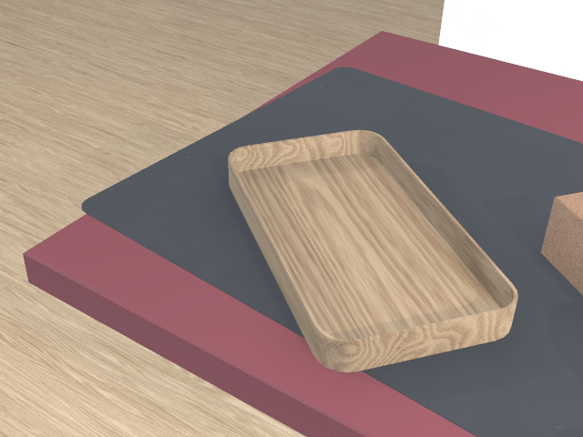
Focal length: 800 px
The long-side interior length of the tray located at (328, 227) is 23 centimeters.
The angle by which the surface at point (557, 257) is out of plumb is 0 deg.
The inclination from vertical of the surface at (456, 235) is 0 deg.
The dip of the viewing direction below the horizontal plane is 35 deg.
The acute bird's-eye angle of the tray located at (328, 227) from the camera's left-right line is 72 deg.
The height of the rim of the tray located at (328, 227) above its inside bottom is 2 centimeters.
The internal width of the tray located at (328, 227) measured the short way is 12 centimeters.
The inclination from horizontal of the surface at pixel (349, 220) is 0 deg.
